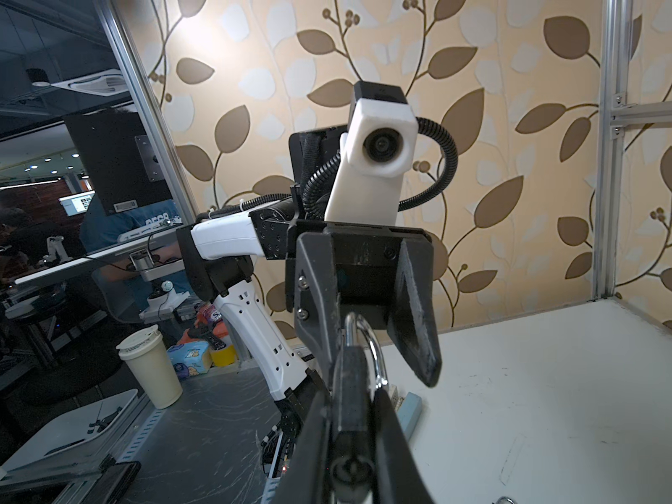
Q1. What distance is there between pixel column 303, row 59 and pixel column 657, row 152 in cm? Round it.
A1. Approximately 76 cm

Q2. What distance is there between pixel column 363, row 145 and pixel column 303, row 241 in cm? Round it.
A2. Approximately 6 cm

Q3. What distance is there between pixel column 455, row 226 and pixel column 472, row 153 in cm? Round it.
A3. Approximately 17 cm

Q4. Tell me which of pixel column 303, row 241 and pixel column 657, row 152 sits nearer to the lens.
A4. Pixel column 303, row 241

